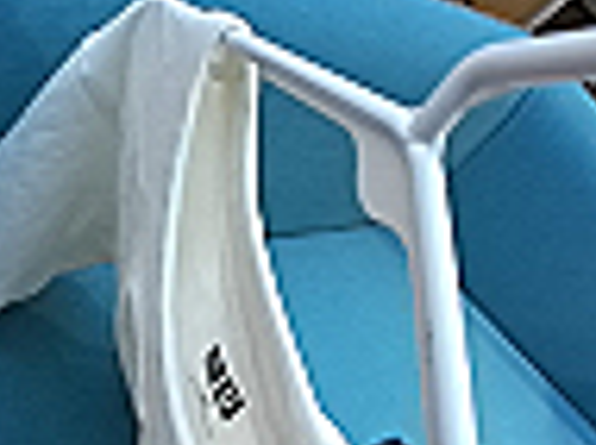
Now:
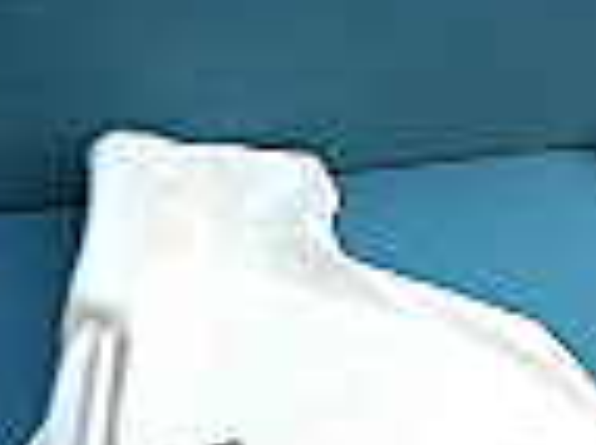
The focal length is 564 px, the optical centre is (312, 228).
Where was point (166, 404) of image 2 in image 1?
out of view
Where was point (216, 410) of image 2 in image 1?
out of view
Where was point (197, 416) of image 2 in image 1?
out of view
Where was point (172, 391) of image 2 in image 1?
out of view
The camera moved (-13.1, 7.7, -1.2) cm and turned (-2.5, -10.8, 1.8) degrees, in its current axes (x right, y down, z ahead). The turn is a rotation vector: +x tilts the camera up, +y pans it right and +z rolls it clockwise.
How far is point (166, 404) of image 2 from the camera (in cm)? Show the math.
Same point in image 1: out of view, so can't triangulate
Estimated depth ≈ 39.2 cm
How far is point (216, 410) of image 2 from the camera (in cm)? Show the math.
Same point in image 1: out of view, so can't triangulate
Estimated depth ≈ 40.5 cm
